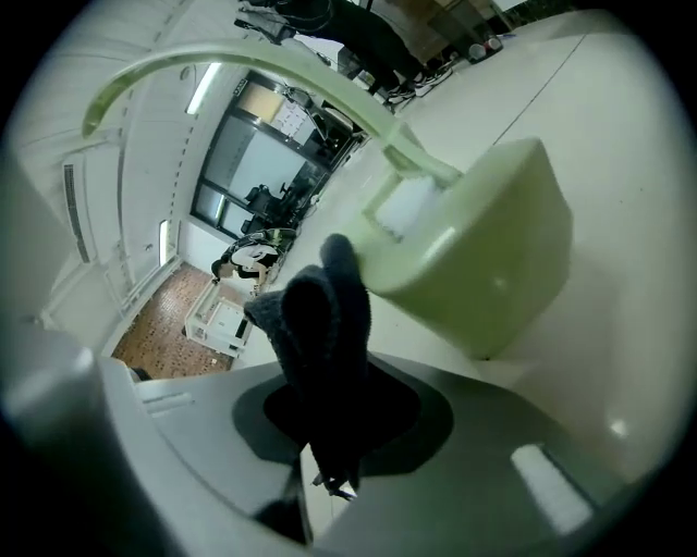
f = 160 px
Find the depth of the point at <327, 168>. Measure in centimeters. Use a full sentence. From the viewpoint of this photo, the point at <327, 168> is 282.2 cm away.
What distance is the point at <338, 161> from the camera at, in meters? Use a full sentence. From the viewpoint of this photo, the point at <338, 161> is 2.749 m away.
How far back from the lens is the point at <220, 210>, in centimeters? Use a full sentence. Looking through the camera, the point at <220, 210> is about 309.3 cm away.
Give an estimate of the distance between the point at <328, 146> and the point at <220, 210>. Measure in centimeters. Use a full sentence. The 3D distance between the point at <328, 146> and the point at <220, 210> comes to 278.0 cm.
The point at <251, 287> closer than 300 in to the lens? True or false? true
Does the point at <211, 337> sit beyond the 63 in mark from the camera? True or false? true
